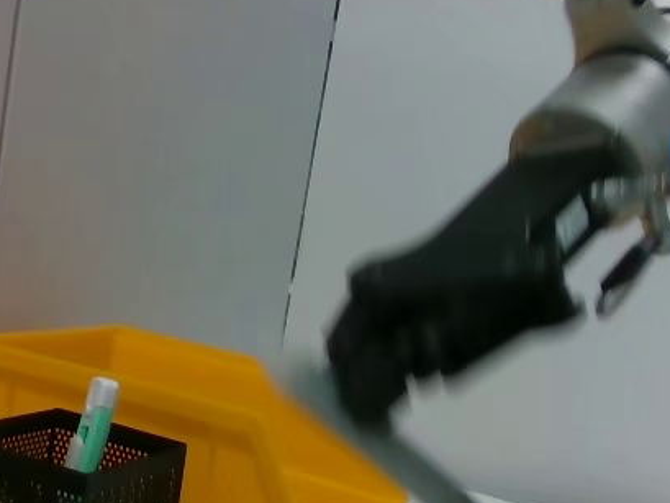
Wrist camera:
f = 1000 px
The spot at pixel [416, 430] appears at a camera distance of 0.916 metres.
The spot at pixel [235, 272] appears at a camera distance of 0.851 metres.
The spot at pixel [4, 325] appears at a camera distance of 0.599 metres.
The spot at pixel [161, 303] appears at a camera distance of 0.753 metres.
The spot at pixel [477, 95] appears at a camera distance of 0.891 metres.
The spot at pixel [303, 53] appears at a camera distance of 0.892 metres.
